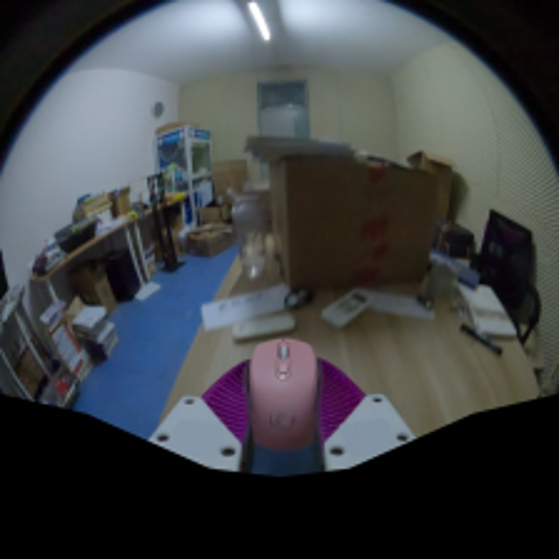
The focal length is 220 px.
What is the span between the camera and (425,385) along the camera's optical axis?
0.27 m

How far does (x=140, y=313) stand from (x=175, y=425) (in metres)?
1.96

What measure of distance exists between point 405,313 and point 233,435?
0.47 meters

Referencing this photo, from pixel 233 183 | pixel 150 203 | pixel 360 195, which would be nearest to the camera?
pixel 360 195

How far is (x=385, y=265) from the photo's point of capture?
516 millimetres

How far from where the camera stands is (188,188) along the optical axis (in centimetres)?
293.5

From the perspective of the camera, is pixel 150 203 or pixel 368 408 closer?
pixel 368 408

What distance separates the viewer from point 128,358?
1154 millimetres

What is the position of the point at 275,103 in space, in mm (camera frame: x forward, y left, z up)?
(2896, 74, 3079)

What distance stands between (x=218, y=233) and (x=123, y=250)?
119.9 cm

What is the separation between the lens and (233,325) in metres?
0.42

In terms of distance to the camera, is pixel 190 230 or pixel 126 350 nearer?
pixel 126 350

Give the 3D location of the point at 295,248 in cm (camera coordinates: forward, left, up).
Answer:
(47.9, -3.5, 6.8)

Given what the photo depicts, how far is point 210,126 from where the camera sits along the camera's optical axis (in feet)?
10.40

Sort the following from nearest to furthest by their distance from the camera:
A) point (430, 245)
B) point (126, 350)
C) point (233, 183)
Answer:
point (430, 245), point (126, 350), point (233, 183)

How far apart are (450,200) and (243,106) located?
3.62m

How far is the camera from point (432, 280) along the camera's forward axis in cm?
50.4

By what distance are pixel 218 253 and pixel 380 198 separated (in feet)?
8.01

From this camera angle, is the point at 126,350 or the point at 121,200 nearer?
the point at 126,350

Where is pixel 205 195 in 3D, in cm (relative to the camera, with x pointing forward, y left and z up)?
(310.7, 115.7, 129.8)

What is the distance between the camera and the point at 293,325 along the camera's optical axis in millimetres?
413

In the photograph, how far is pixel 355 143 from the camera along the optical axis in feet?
10.12

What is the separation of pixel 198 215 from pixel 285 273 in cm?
302.8
